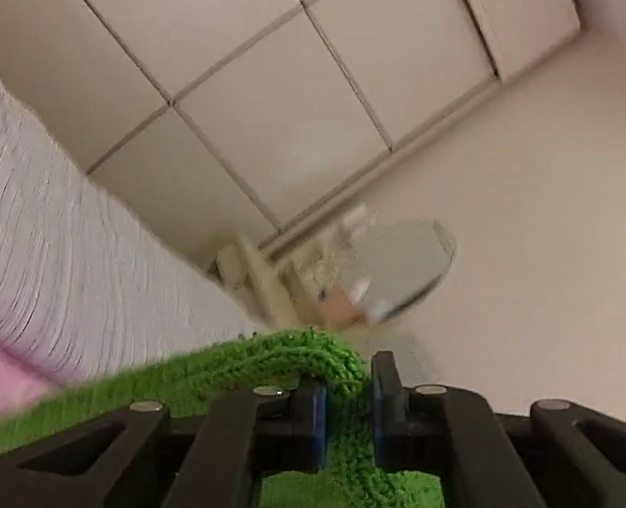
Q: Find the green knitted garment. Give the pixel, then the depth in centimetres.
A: (245, 370), 14 cm
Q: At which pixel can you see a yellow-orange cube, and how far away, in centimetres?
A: I can't answer that: there isn't a yellow-orange cube in the photo.
